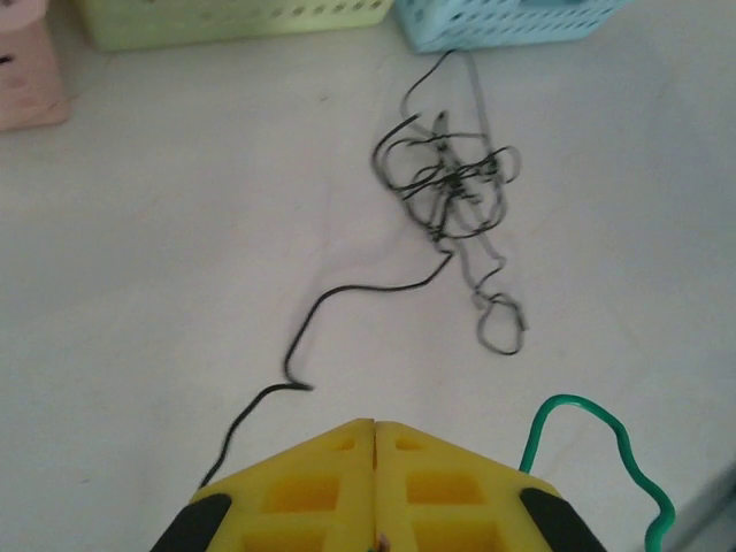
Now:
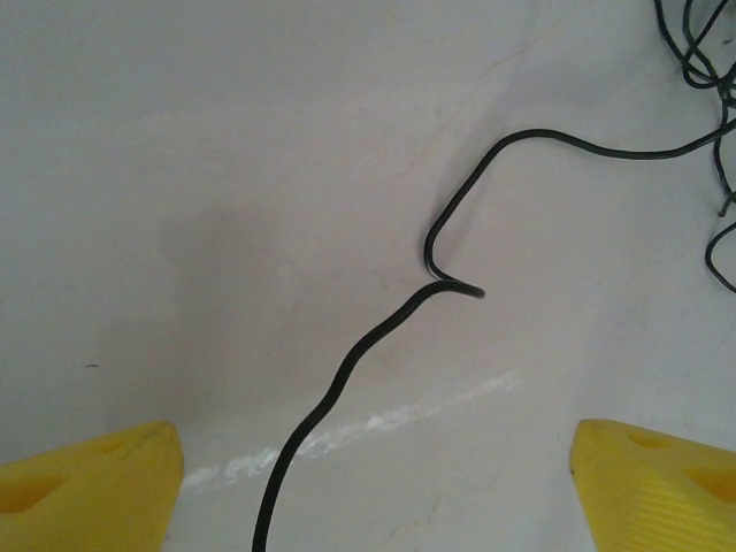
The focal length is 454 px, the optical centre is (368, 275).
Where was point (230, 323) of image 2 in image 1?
[169, 436]
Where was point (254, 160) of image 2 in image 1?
[174, 339]
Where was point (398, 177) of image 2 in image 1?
[260, 331]
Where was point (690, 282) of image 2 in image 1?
[469, 354]
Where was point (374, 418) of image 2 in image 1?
hidden
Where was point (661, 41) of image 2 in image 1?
[410, 221]
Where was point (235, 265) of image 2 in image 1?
[168, 400]
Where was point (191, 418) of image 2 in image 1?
[150, 501]
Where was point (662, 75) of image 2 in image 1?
[416, 238]
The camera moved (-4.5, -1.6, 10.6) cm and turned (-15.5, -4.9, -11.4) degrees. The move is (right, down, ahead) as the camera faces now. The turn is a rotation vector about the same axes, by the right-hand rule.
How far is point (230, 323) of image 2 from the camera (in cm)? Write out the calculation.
Match in image 1: (169, 436)
Lens distortion: small
Without the rotation = (169, 436) rotated by (15.5, 4.9, 11.4) degrees = (207, 270)
Parallax in y = 270 - 323 = -53 px
Pixels from centre = 270 - 275 = -5 px
Depth = (focal length * move down - pixels from centre * move ahead) / parallax = (454 * (-1.6) - (-5) * 10.6) / (-53) = (-726.4 - (-53)) / (-53) = -673.4 / (-53) = 12.7 cm
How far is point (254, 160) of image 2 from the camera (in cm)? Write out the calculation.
Match in image 1: (174, 339)
Lens distortion: small
Without the rotation = (174, 339) rotated by (15.5, 4.9, 11.4) degrees = (220, 181)
Parallax in x = 220 - 254 = -34 px
Pixels from centre = 220 - 368 = -148 px
Depth = (focal length * move right - pixels from centre * move ahead) / parallax = (454 * (-4.5) - (-148) * 10.6) / (-34) = (-2043 - (-1568.8)) / (-34) = -474.2 / (-34) = 13.9 cm
